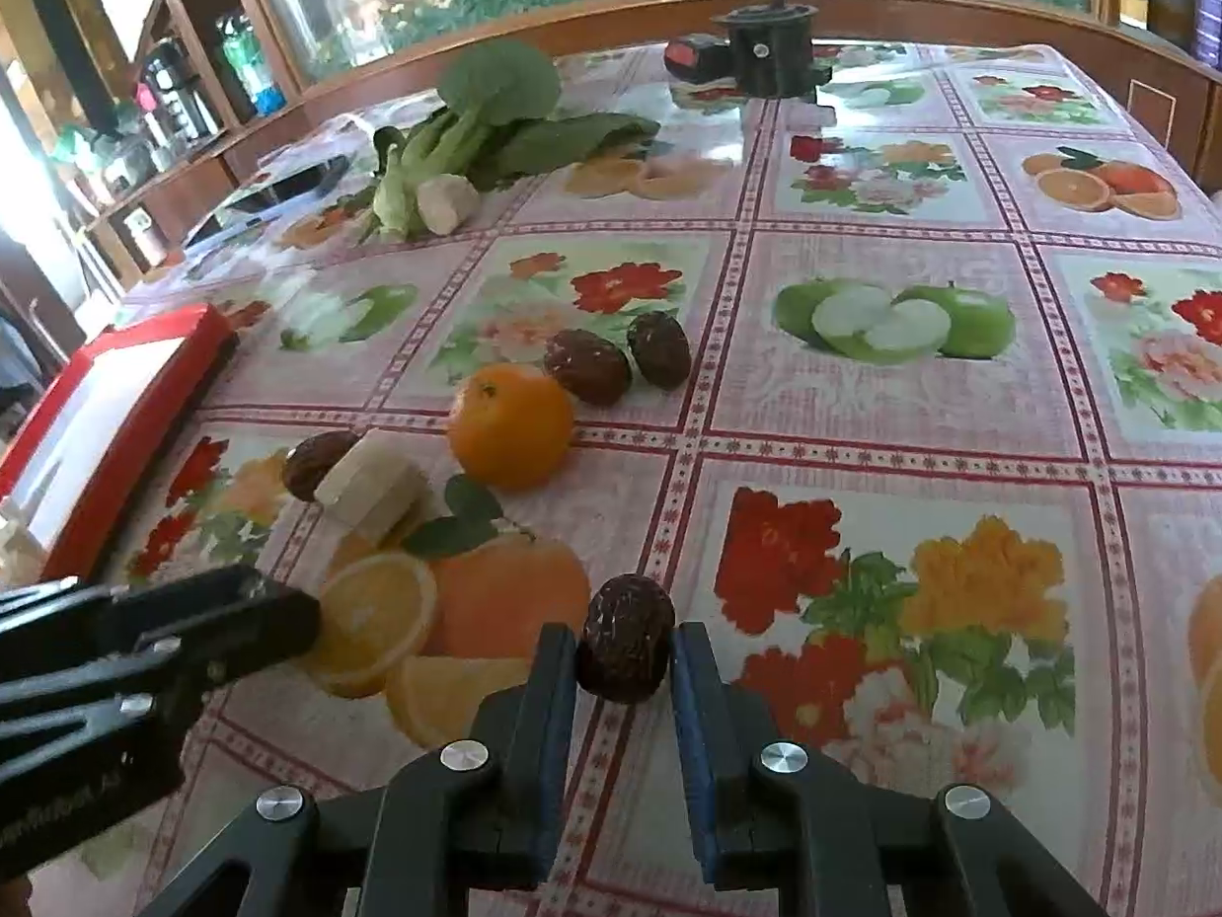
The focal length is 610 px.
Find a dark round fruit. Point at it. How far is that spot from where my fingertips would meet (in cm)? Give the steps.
Where the fingertips would meet: pixel (621, 650), depth ≈ 12.9 cm
Dark round fruit: pixel (622, 656), depth ≈ 11.6 cm
Forward = object depth - fingertip depth = 11.6 - 12.9 = -1.3 cm
Right of the fingertips ≈ 0.0 cm
Down from the fingertips ≈ -0.2 cm
Straight-line distance = sqrt(forward^2 + right^2 + down^2) = sqrt((-1.3)^2 + 0.0^2 + (-0.2)^2) = 1.3 cm
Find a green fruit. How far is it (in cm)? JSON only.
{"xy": [864, 323], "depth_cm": 18.6}
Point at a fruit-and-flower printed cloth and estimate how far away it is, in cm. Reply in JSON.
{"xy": [1001, 479], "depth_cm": 13.8}
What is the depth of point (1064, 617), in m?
0.112
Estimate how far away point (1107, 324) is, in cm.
15.4
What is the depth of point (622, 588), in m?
0.125
